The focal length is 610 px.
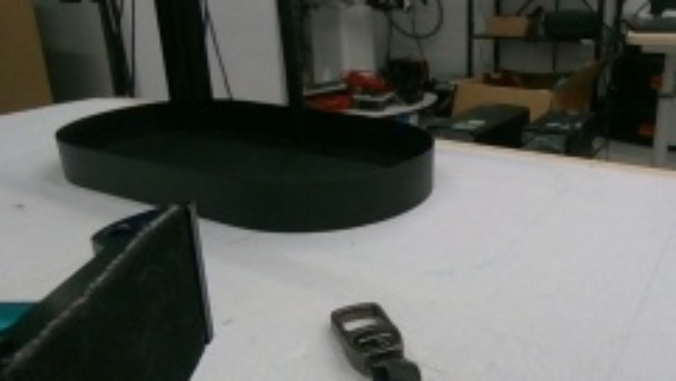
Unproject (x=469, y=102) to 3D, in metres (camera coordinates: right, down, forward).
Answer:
(0.602, -0.401, 2.721)

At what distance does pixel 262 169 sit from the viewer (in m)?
0.46

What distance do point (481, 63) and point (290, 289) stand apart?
361.1 centimetres

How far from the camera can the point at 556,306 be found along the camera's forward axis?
0.25 metres

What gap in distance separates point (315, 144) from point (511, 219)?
0.20 m

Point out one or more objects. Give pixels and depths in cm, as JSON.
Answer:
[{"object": "tray", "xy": [248, 163], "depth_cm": 47.3}]

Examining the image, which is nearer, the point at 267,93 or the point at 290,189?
the point at 290,189

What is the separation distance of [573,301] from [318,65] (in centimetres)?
318.6

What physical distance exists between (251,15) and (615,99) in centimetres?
181.7

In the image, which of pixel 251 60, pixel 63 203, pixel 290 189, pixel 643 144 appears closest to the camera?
pixel 290 189

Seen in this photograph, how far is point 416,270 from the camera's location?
0.964 ft

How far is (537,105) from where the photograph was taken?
8.194ft

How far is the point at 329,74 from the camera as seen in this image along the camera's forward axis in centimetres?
335.5

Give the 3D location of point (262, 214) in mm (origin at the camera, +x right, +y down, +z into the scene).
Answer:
(-40, 13, 349)

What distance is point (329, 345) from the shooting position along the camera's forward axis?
0.24 m

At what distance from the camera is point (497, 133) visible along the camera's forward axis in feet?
6.11

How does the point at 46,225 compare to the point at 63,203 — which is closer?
the point at 46,225

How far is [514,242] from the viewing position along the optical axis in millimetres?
315
